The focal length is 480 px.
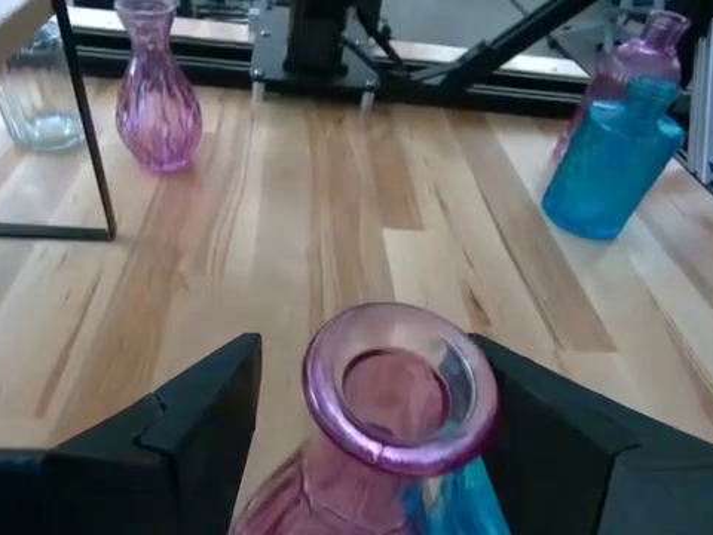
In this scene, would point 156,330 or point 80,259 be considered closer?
point 156,330

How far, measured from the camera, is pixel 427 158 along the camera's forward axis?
0.429m

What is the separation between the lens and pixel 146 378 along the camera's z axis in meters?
0.231

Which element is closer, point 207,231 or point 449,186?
point 207,231

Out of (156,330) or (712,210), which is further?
(712,210)

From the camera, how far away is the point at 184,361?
242 mm

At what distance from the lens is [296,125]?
436 millimetres

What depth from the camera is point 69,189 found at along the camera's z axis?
0.325 metres

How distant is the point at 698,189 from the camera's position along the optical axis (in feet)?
1.523

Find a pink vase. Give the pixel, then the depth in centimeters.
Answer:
(397, 390), 9.0 centimeters

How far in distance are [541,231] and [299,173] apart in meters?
0.192

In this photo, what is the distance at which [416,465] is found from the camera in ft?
0.249

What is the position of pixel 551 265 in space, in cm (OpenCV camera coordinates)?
(13.6, -0.2, 34.8)

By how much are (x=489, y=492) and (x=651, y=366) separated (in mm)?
203

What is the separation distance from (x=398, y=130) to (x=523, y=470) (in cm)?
41.4

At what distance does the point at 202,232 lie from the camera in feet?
1.030

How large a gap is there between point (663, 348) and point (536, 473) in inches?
11.00

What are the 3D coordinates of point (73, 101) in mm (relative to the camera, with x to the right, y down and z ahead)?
(-215, -126, 349)
